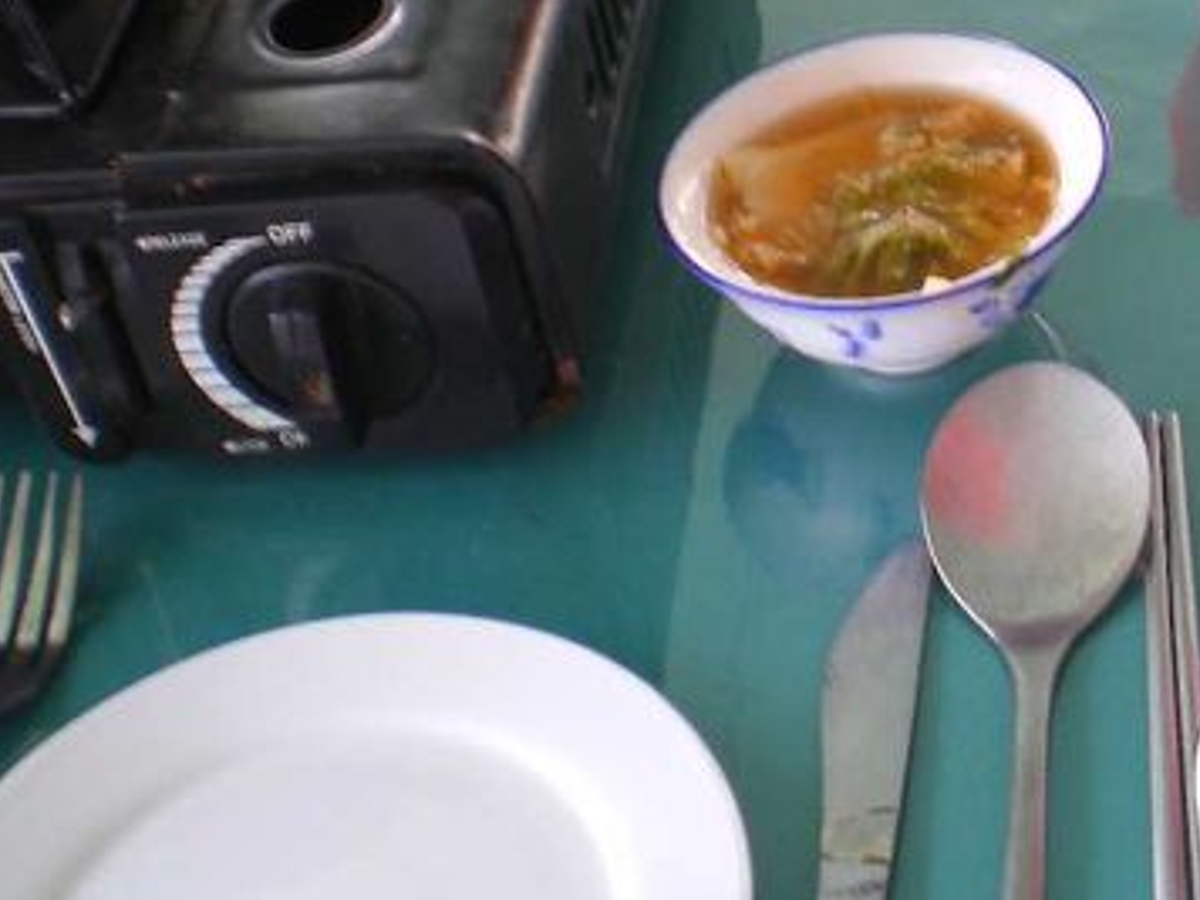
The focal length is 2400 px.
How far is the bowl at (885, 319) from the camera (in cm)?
57.5
